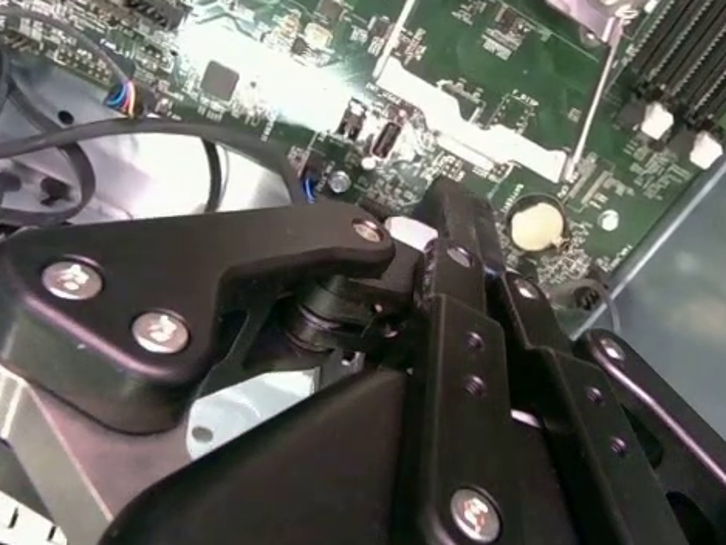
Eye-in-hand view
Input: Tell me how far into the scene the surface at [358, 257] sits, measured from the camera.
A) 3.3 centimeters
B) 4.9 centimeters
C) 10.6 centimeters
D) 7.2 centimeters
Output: C
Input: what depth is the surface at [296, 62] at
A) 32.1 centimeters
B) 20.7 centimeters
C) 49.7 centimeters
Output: B
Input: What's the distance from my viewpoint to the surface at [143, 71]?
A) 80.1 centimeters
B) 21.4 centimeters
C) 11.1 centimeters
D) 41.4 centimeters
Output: B
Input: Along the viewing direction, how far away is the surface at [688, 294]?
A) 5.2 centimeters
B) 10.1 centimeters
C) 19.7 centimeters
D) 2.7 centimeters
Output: C
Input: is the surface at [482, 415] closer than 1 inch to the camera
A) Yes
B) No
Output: B
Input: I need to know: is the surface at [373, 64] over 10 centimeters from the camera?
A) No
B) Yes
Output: B
